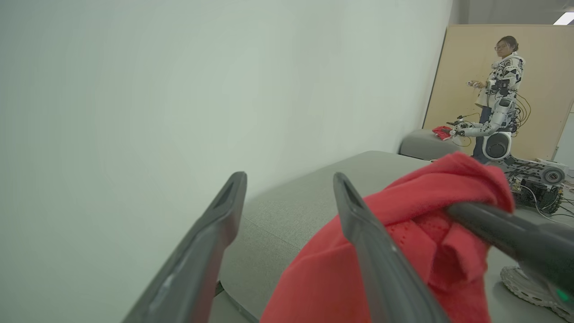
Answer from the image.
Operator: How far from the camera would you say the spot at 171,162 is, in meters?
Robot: I'd estimate 0.448m.
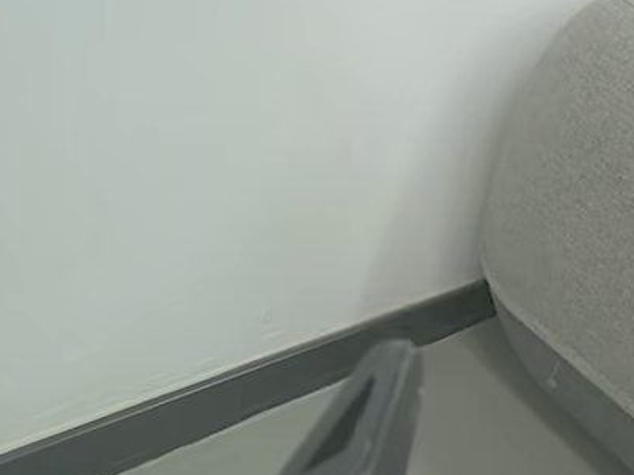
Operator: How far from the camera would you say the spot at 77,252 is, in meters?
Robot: I'd estimate 0.436m.
